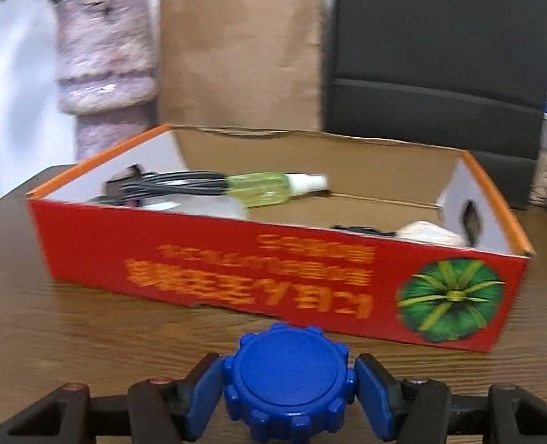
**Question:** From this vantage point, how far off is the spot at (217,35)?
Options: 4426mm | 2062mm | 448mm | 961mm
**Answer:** 448mm

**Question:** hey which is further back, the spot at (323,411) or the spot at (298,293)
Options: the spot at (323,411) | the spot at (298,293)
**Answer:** the spot at (298,293)

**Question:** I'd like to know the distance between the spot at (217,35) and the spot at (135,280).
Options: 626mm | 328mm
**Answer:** 328mm

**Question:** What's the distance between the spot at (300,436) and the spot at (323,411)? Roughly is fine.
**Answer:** 12mm

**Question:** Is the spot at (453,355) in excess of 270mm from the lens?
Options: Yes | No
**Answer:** No

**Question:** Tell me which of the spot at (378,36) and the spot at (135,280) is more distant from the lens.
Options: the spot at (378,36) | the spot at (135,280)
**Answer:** the spot at (378,36)

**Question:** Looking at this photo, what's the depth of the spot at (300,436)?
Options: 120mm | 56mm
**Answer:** 120mm

